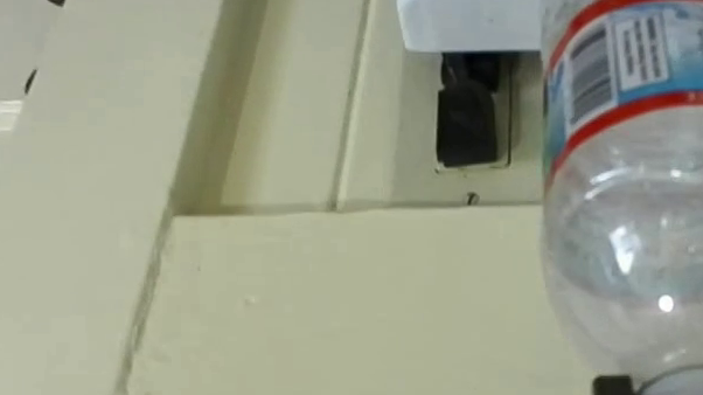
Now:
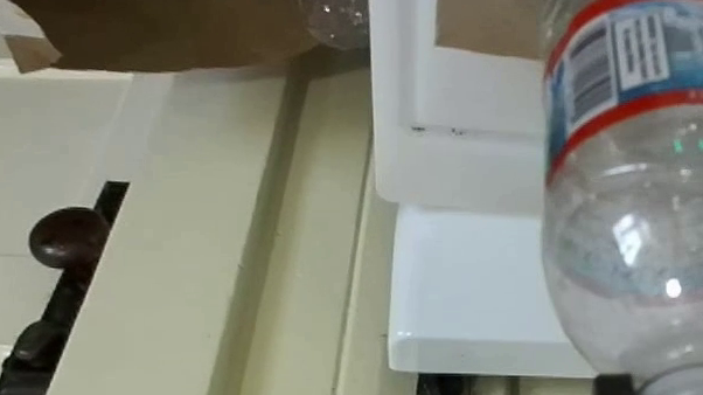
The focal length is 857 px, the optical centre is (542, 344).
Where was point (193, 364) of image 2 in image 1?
[181, 63]
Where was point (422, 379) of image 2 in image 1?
[446, 60]
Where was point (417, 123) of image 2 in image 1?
out of view
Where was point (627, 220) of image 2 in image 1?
moved
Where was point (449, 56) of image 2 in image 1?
out of view
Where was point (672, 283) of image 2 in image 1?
moved
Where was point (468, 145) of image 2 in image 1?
out of view
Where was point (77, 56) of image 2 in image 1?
out of view
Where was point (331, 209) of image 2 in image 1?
out of view
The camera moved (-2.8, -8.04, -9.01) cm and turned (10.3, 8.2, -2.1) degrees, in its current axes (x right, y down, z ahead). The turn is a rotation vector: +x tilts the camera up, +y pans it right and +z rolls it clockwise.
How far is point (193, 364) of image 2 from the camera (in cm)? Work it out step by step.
Same point in image 1: (181, 63)
Lens distortion: small
With the camera's turn undone = (181, 63) rotated by (-10.3, -8.2, 2.1) degrees = (55, 197)
Shift in y = 197 - 364 = -167 px
Pixels from centre = 197 - 344 = -147 px
Depth = (focal length * move down - pixels from centre * move ahead) / shift = (857 * (-8.04) - (-147) * (-9.01)) / (-167) = (-6890.28 - 1324.47) / (-167) = -8214.75 / (-167) = 49.2 cm
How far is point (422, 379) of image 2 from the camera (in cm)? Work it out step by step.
Same point in image 1: (446, 60)
Lens distortion: small
With the camera's turn undone = (446, 60) rotated by (-10.3, -8.2, 2.1) degrees = (333, 213)
Shift in y = 213 - 379 = -166 px
Pixels from centre = 213 - 344 = -131 px
Depth = (focal length * move down - pixels from centre * move ahead) / shift = (857 * (-8.04) - (-131) * (-9.01)) / (-166) = (-6890.28 - 1180.31) / (-166) = -8070.59 / (-166) = 48.6 cm
